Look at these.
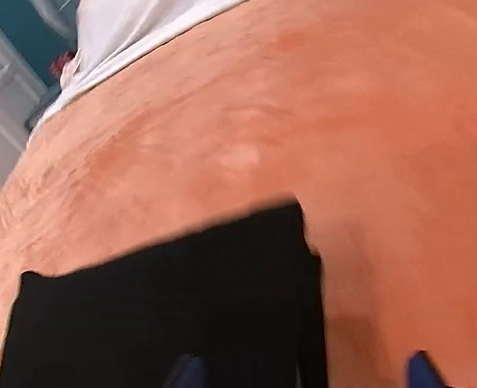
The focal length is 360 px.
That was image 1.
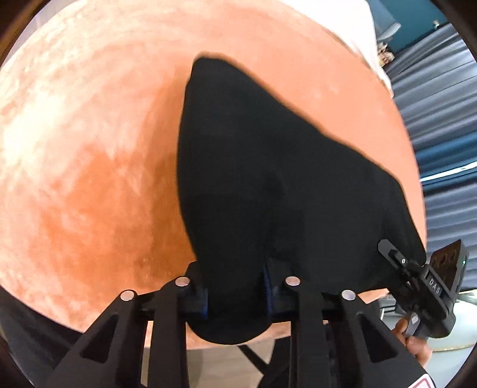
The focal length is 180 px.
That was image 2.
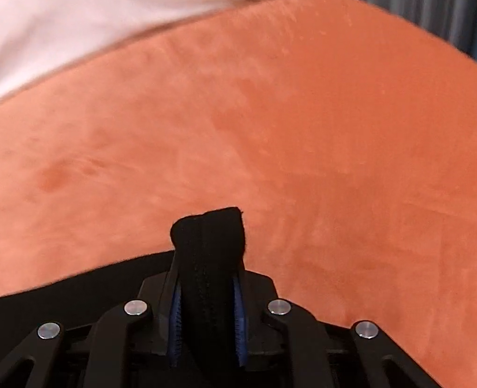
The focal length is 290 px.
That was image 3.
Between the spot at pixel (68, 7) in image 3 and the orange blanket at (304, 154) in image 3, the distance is seventy-two centimetres.
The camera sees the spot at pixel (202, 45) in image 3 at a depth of fifty-three centimetres.
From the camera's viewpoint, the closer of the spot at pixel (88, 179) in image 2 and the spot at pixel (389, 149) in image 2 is the spot at pixel (88, 179) in image 2.
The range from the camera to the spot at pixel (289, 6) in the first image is sixty-two centimetres.
